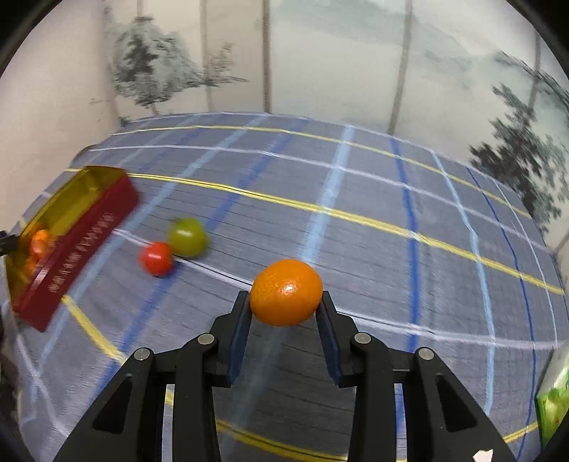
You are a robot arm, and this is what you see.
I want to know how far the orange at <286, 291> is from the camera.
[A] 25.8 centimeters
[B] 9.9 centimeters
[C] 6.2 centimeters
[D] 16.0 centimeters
[B]
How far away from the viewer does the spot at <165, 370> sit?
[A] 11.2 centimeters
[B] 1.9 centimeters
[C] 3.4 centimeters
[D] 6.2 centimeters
[D]
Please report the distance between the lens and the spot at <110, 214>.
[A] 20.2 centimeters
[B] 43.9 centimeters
[A]
